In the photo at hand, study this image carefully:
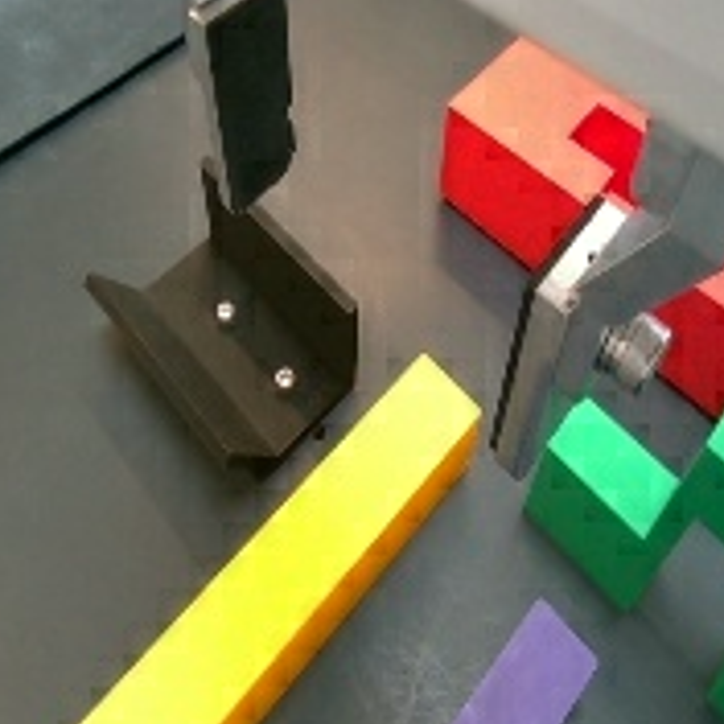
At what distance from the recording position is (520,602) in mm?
299

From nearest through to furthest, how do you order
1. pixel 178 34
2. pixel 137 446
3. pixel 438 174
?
pixel 137 446
pixel 438 174
pixel 178 34

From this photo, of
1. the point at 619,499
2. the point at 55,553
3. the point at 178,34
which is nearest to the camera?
the point at 619,499

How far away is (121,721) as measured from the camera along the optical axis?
0.23m

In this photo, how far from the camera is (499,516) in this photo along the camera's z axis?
320 millimetres

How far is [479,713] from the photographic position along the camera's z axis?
24.5 cm

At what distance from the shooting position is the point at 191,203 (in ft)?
1.38

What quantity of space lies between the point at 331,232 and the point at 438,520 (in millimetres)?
163

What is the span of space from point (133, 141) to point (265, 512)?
24.2cm

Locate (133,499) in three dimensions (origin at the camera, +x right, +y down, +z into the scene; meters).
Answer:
(-0.116, 0.052, 0.318)

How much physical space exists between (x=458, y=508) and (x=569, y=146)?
6.64 inches

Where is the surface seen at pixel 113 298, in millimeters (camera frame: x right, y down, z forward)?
(-130, -25, 333)

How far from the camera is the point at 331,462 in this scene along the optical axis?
0.944 feet

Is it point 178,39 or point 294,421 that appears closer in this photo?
point 294,421

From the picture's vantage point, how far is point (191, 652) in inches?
9.65

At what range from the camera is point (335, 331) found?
0.33 metres

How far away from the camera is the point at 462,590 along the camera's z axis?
0.30 metres

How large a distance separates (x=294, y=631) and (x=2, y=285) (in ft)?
0.85

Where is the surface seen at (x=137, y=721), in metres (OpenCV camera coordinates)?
(-0.085, 0.102, 0.232)

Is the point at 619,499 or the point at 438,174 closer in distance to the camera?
the point at 619,499

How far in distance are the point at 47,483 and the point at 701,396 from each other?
345 millimetres

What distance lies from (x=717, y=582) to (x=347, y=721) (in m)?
0.18

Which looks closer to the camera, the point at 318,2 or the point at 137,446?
the point at 137,446
